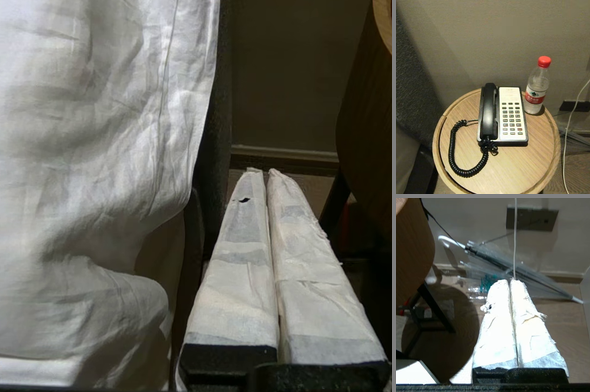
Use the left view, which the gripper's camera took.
### What depth does the camera see the point at column 23, row 127 at? Report lengths in millimetres. Use a full sentence.
The point at column 23, row 127 has a depth from the camera of 190 millimetres.

### How far into the scene is the point at column 133, row 241, counting from the camera? Report lengths in millimetres. Use a full sentence.
The camera depth at the point at column 133, row 241 is 255 millimetres.

### depth of the point at column 242, row 39
Report lengths in millimetres. Use a full sentence.
The point at column 242, row 39 appears at a camera distance of 645 millimetres.

